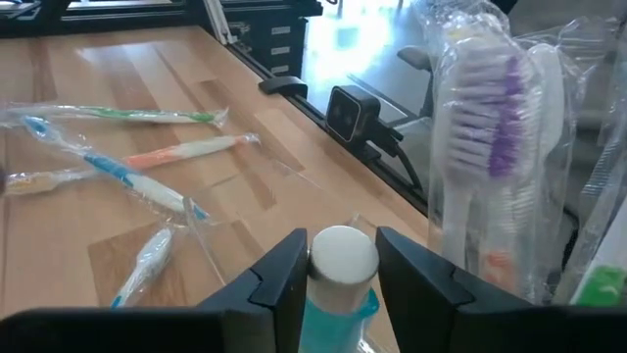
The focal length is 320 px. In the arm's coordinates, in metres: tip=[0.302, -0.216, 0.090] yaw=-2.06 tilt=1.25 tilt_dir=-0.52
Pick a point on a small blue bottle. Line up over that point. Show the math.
Small blue bottle: pixel (340, 294)
Where the gripper would land: below the picture
Offset right in the picture: about -0.003 m
Offset up in the picture: about -0.023 m, after correcting for the viewing angle (in raw pixels, the point is above the landing spot)
Picture right, in the arm's axes = (cos(yaw), sin(yaw)) = (cos(-2.06), sin(-2.06)) = (-0.470, -0.883)
Picture up, in the arm's axes = (-sin(yaw), cos(yaw)) = (0.883, -0.470)
Move = offset right * picture right + offset up * picture up = -0.003 * (-0.470, -0.883) + (-0.023) * (0.883, -0.470) = (-0.019, 0.013) m
Target = tip + move = (0.302, -0.216) + (-0.019, 0.013) = (0.283, -0.203) m
Length of the move = sqrt((-0.019)^2 + 0.013^2) = 0.023 m
Lined up to begin with (within 0.02 m)? 0.023 >= 0.02, so no
